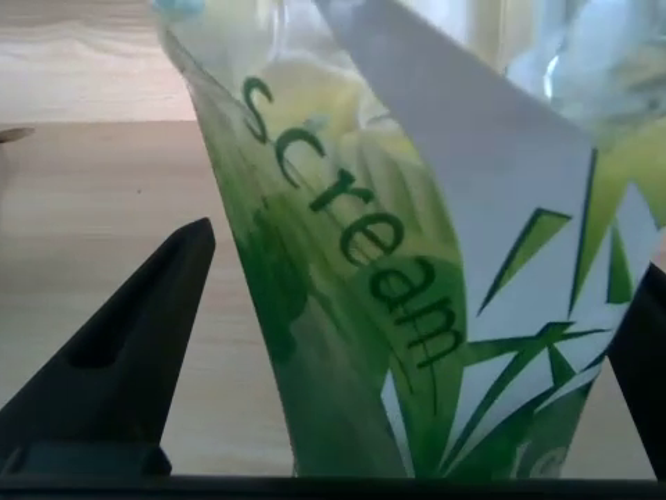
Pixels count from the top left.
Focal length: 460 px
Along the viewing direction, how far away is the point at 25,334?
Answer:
24.4 centimeters
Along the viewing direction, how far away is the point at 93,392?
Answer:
7.3 centimeters
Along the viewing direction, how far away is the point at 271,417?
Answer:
18.8 centimeters
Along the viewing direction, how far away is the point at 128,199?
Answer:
35.8 centimeters
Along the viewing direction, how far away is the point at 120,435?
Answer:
7.5 centimeters
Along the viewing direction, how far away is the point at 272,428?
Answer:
18.4 centimeters
